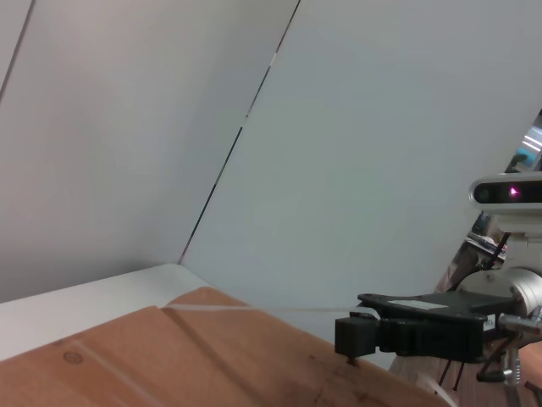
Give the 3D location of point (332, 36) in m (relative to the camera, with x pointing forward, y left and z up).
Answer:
(0.780, -0.101, 0.255)

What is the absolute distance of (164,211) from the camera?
0.827m

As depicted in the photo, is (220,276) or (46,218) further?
(220,276)

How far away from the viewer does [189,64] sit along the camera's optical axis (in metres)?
0.708

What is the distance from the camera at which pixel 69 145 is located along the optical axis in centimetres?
62.3

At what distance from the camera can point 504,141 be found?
27.57 inches

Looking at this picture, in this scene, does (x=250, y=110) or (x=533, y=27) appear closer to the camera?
(x=533, y=27)

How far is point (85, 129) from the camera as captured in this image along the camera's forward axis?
2.060 ft

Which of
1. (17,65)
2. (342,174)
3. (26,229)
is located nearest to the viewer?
(17,65)

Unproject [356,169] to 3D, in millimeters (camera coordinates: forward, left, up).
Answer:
(784, -138, 56)

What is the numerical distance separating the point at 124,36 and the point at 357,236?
17.06 inches

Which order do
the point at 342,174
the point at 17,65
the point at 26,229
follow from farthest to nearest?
the point at 342,174
the point at 26,229
the point at 17,65

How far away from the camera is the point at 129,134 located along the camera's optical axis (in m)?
0.688

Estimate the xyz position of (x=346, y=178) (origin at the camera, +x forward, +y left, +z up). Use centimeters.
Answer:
(79.1, -12.5, 4.2)

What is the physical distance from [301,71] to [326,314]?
38.5 cm

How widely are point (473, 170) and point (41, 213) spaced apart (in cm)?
57.2

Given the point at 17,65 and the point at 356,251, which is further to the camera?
the point at 356,251

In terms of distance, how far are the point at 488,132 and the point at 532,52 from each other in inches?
4.49

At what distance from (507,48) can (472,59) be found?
44mm

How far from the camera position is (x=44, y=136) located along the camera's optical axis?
1.933ft

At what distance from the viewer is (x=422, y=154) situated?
2.441 ft

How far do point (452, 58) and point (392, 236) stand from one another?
26.4 centimetres

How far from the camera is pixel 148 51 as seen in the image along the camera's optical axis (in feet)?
2.109
